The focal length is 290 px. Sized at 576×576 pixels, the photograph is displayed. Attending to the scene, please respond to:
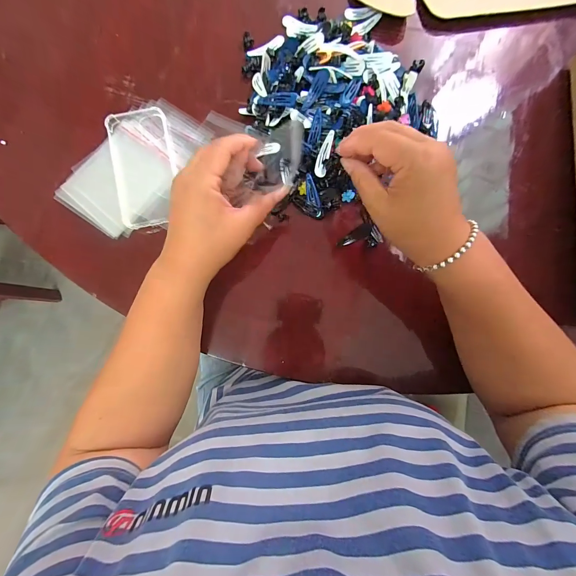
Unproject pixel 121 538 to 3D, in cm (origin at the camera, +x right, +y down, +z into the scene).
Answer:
(-10.7, 16.1, 18.6)

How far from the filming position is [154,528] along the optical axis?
0.183 meters

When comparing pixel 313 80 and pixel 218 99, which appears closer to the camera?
pixel 313 80

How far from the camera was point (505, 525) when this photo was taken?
0.153 metres

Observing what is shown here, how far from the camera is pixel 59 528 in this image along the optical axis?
19.9cm

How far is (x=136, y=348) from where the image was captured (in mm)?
277

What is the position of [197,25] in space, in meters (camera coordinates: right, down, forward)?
(-0.107, -0.312, 0.342)

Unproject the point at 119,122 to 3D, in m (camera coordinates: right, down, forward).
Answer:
(-0.194, -0.191, 0.332)

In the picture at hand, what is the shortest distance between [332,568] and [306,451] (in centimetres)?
6.9

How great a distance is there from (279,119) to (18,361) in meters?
1.468

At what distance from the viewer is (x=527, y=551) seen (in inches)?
5.59

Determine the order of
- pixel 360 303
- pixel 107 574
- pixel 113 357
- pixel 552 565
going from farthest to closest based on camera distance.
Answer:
pixel 360 303
pixel 113 357
pixel 107 574
pixel 552 565

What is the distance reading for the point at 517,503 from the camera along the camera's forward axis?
0.163 meters

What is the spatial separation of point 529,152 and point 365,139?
1.041 ft

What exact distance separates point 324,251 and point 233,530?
1.063 feet

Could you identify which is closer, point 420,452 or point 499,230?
point 420,452

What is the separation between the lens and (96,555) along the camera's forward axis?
0.176 m

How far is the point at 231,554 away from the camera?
16.3cm

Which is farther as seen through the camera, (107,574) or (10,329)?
(10,329)

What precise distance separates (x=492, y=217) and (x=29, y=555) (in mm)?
620

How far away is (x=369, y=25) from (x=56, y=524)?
1.869ft

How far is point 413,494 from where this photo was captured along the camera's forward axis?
17.2cm

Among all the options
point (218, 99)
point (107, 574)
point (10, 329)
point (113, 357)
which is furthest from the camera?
point (10, 329)
